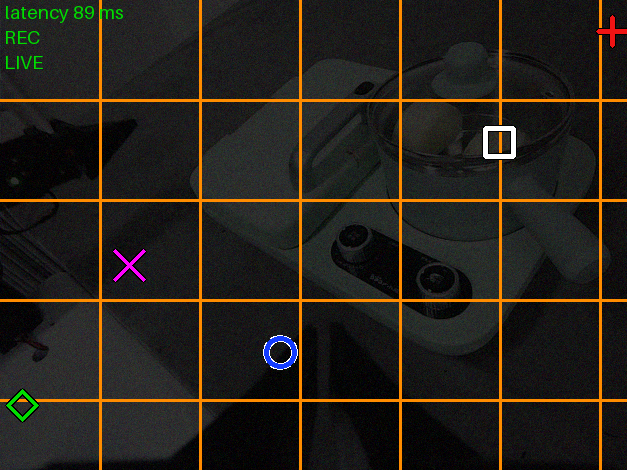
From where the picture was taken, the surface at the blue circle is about 42.1 centimeters away.
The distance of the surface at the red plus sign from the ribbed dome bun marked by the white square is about 39.9 centimeters.
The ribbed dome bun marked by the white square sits 35.8 centimeters from the camera.
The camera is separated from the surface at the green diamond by 45.6 centimeters.
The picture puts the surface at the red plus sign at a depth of 59.6 centimeters.
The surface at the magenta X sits 54.3 centimeters from the camera.
